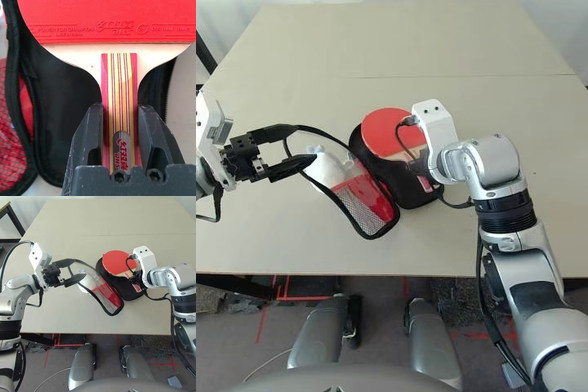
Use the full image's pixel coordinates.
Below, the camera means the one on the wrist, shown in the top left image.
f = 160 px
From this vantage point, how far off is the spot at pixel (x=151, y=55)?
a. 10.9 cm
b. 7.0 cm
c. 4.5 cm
a.
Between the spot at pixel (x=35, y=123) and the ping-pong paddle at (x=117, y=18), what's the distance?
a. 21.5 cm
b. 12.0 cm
b.
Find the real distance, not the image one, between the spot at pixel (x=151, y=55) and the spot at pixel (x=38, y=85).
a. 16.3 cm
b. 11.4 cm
b.
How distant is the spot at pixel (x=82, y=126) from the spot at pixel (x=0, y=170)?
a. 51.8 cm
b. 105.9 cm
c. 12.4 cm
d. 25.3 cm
c.
